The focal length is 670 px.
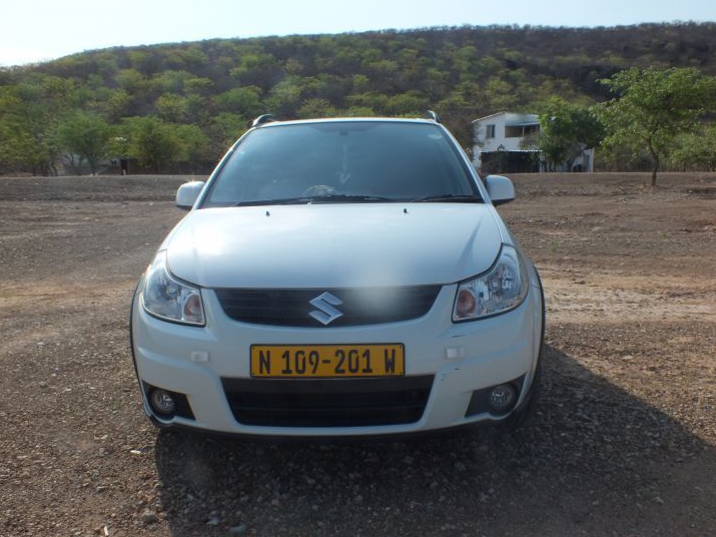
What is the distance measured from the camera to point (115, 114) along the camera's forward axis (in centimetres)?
5319

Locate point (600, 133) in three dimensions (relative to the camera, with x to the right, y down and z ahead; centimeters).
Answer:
(1551, -862, 4302)

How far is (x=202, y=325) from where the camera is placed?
95.4 inches

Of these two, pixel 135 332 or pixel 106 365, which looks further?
pixel 106 365

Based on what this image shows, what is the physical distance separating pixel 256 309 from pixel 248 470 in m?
0.75

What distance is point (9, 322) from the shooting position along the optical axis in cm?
525

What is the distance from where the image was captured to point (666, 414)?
126 inches

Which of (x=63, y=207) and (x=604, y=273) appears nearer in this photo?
(x=604, y=273)

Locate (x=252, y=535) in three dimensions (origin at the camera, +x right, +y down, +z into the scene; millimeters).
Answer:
(-358, 910, 2265)

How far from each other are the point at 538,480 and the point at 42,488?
76.4 inches

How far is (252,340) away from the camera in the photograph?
2329 millimetres

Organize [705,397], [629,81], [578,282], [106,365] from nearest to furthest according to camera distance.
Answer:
1. [705,397]
2. [106,365]
3. [578,282]
4. [629,81]

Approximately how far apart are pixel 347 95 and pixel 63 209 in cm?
4878

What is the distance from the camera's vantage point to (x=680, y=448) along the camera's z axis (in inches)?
113

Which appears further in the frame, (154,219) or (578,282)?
(154,219)

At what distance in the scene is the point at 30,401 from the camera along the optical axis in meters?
3.50

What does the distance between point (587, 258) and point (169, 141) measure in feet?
93.1

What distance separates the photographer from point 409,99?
57.6m

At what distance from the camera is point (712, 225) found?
10.9 m

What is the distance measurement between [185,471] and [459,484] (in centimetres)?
111

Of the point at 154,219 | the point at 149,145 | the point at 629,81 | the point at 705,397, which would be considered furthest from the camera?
the point at 149,145

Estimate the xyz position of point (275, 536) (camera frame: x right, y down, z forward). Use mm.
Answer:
(-279, 909, 2256)

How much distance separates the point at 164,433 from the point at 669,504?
6.98 ft
